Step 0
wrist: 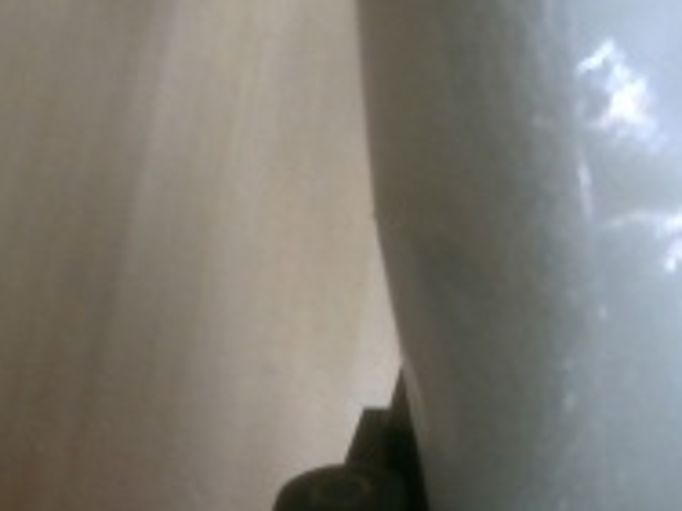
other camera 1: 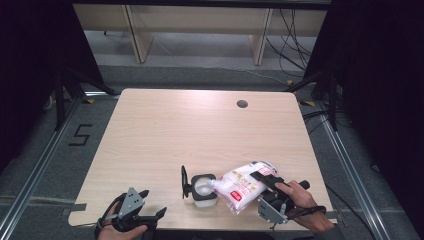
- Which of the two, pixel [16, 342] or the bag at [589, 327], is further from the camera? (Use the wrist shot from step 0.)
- Pixel [16, 342].
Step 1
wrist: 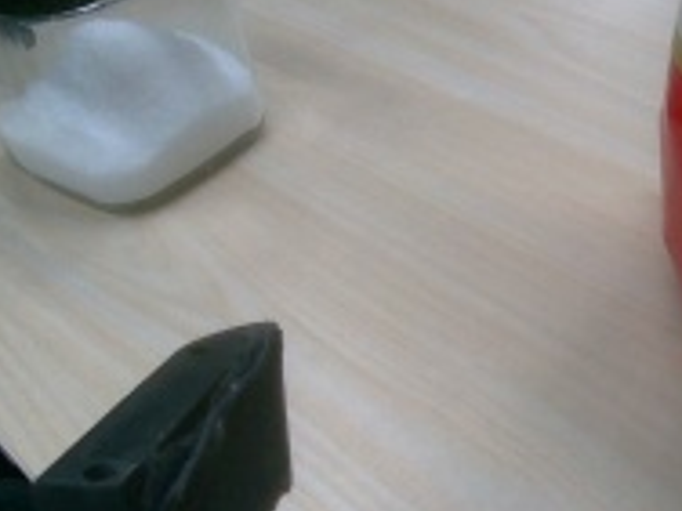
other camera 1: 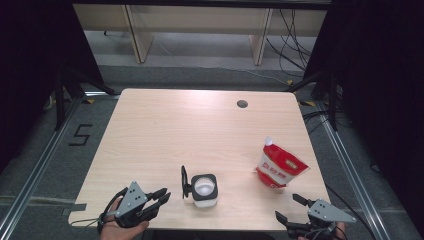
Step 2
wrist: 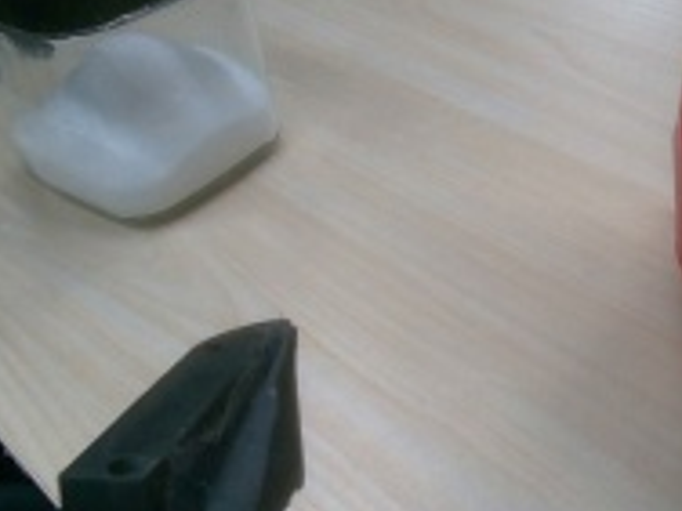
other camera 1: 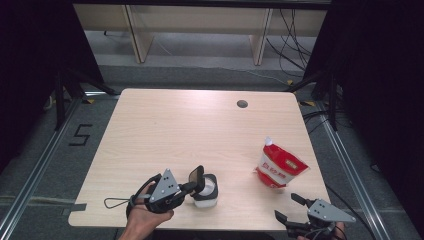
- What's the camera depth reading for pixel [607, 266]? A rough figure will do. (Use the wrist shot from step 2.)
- 9 in.
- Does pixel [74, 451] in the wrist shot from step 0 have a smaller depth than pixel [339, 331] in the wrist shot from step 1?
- Yes.
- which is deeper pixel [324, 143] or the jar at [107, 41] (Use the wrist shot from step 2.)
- Pixel [324, 143].
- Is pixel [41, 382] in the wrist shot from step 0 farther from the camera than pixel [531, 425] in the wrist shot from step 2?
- No.
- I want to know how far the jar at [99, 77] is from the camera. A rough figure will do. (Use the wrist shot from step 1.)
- 10 in.
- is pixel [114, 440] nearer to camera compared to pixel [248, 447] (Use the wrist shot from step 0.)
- Yes.
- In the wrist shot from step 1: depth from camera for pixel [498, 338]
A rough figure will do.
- 8 in.
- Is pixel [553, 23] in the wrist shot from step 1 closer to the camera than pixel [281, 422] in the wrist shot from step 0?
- No.
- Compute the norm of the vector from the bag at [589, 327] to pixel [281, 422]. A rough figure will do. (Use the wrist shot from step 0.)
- 6 in.
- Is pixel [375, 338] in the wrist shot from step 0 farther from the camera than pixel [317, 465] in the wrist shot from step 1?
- Yes.
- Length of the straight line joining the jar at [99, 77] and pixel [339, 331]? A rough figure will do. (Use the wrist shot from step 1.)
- 4 in.
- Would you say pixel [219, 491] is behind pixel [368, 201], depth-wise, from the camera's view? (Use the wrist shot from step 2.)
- No.
